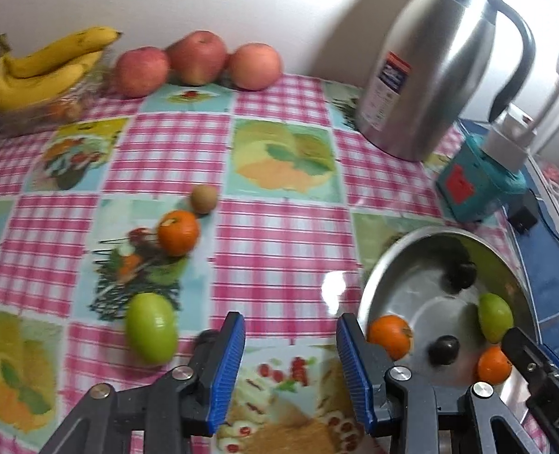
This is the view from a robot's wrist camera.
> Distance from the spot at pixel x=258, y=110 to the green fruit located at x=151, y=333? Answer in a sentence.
That's roughly 27.8cm.
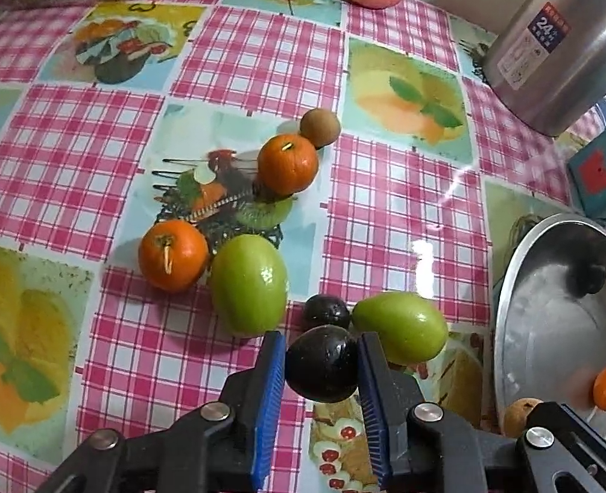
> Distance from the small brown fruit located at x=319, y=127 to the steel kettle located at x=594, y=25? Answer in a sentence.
That's roughly 26.6cm.
